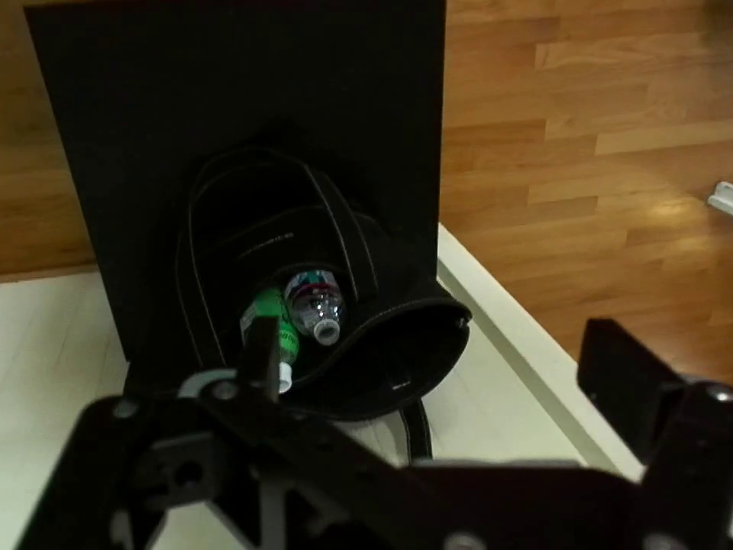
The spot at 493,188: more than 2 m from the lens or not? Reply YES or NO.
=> NO
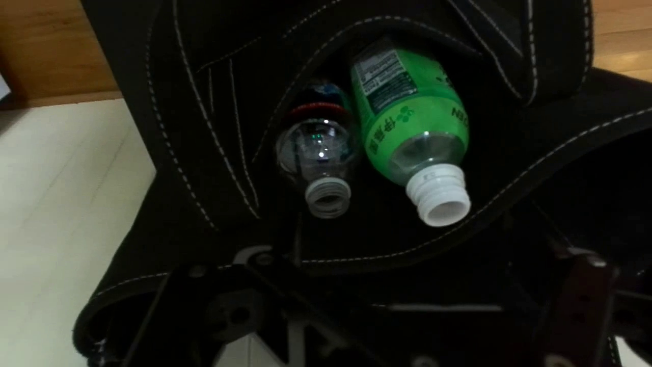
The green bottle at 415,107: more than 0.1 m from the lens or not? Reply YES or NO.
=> YES
